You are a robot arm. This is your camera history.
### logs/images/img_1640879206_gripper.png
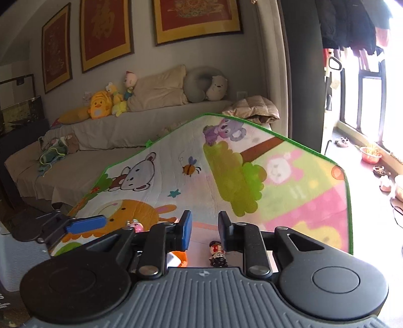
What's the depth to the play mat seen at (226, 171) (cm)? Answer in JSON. {"result_cm": 56.0}
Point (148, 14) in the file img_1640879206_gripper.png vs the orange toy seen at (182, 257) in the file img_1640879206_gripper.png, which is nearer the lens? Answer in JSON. {"result": "orange toy seen at (182, 257) in the file img_1640879206_gripper.png"}
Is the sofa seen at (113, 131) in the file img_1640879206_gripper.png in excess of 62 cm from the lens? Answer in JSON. {"result": true}
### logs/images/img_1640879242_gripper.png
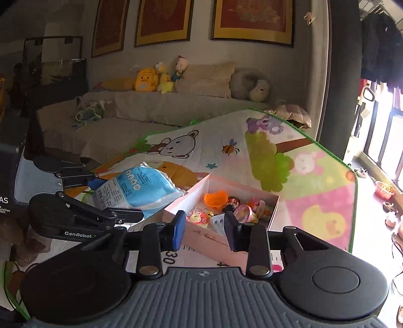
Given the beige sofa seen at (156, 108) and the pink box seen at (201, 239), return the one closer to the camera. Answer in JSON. {"result": "pink box"}
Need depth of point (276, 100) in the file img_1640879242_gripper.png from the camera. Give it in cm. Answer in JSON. {"result_cm": 132.9}
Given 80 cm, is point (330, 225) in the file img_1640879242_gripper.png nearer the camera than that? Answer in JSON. {"result": true}
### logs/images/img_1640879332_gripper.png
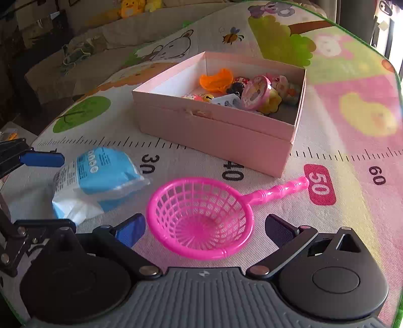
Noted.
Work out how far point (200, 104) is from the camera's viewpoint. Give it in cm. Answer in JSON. {"result_cm": 17.5}
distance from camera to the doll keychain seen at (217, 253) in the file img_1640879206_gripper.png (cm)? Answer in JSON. {"result_cm": 34.6}
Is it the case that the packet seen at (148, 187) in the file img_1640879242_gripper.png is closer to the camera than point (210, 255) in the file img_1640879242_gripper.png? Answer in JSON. {"result": true}
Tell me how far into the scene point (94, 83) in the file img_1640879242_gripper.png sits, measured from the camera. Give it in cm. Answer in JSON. {"result_cm": 207.5}
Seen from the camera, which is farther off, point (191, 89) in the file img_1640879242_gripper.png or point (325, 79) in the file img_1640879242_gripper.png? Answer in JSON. {"result": "point (191, 89) in the file img_1640879242_gripper.png"}
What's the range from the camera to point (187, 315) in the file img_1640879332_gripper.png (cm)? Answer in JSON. {"result_cm": 3.6}
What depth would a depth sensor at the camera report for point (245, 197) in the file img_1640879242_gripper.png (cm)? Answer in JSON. {"result_cm": 47.1}
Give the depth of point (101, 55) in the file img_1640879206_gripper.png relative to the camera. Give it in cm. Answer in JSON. {"result_cm": 134.9}
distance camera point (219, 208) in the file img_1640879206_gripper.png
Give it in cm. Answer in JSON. {"result_cm": 51.8}
